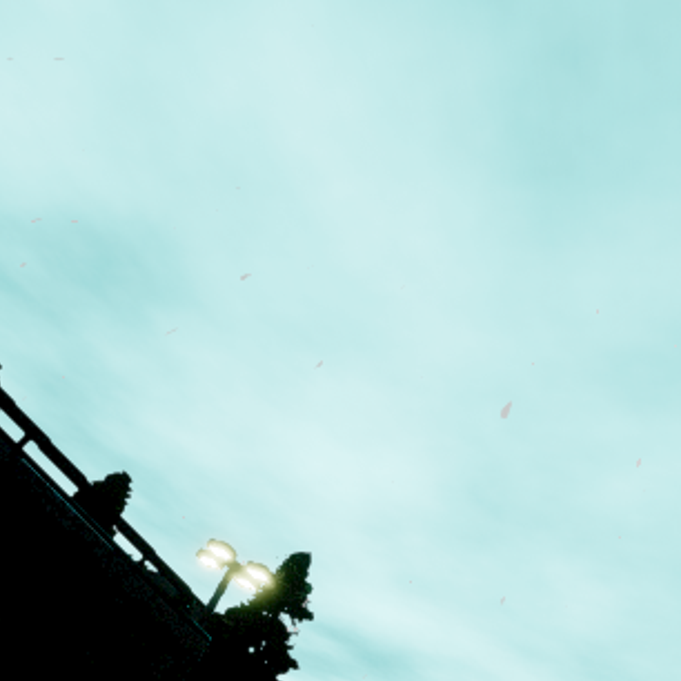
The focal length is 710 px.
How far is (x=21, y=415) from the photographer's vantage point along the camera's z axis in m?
6.11

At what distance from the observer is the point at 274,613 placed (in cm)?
2949

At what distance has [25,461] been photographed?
5.54 metres

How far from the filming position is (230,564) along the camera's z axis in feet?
67.4
